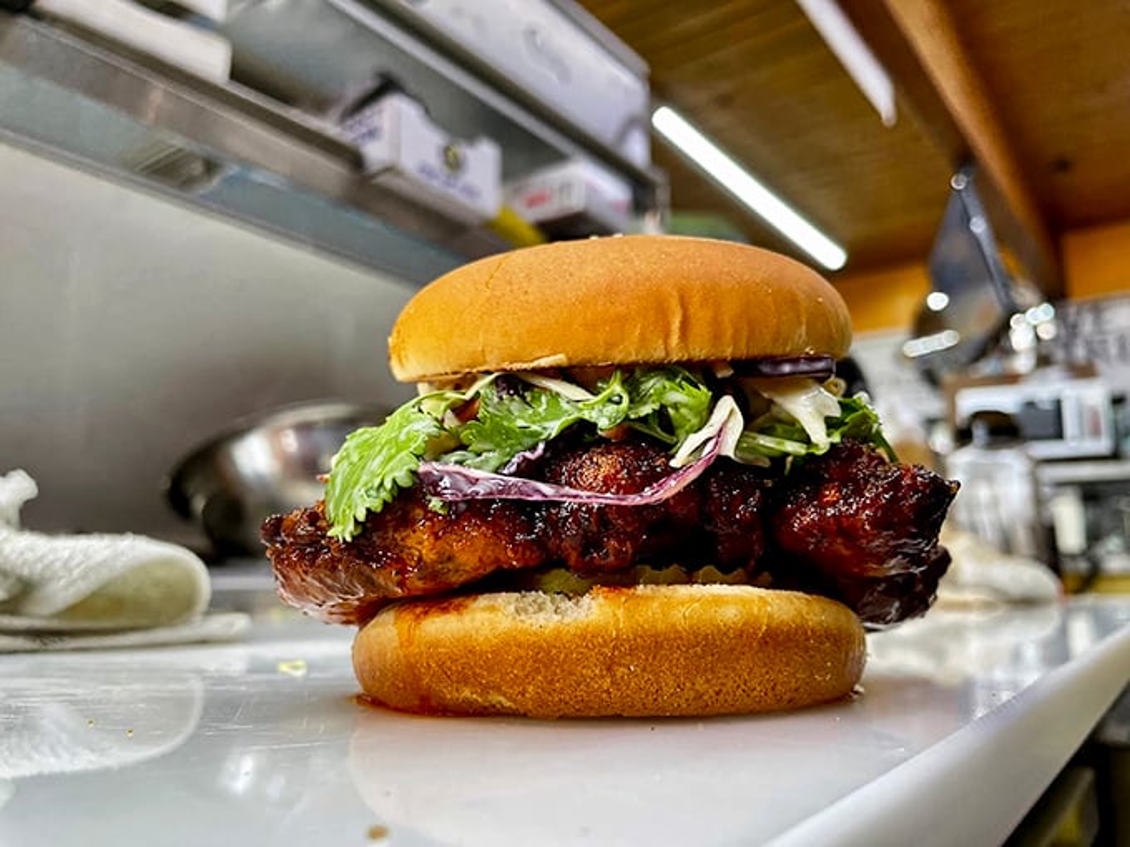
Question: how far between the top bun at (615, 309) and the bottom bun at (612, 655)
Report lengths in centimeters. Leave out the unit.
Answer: 7.5

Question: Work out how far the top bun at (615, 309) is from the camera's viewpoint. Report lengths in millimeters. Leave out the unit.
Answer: 331

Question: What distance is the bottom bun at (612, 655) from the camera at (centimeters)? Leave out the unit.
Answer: 31.7

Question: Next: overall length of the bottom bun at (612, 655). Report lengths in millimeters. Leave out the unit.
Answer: 109

